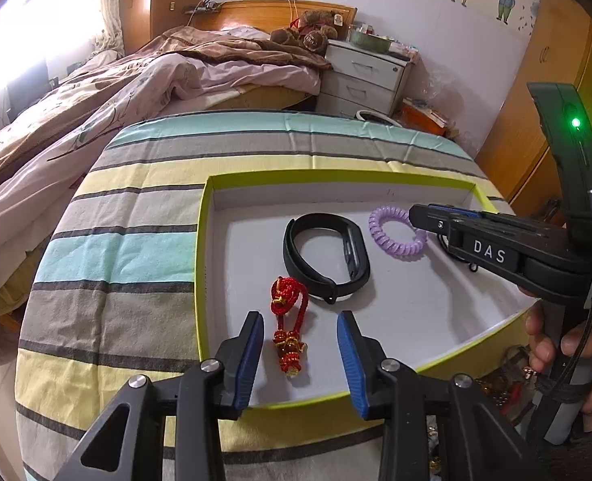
the striped cloth located at 115,253 observed depth: 14.9 centimetres.
nearest pick (the surface at 249,227, the surface at 187,360): The surface at 187,360.
the striped cloth located at 115,253 → the red knotted charm located at 288,327 length: 13.7 centimetres.
distance camera to the surface at 394,190: 21.5 centimetres.
range delta the surface at 108,186 minus the surface at 320,386: 7.8 centimetres.
